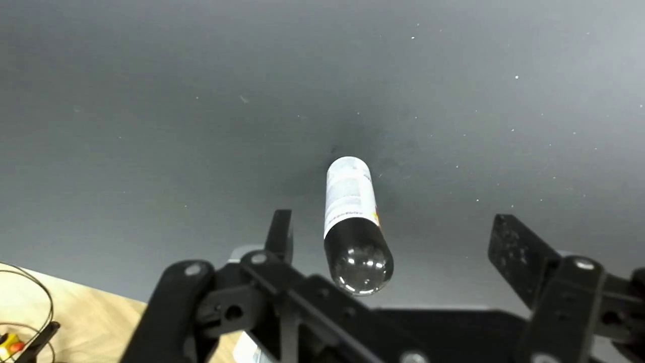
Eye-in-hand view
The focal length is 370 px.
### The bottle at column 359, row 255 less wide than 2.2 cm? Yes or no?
no

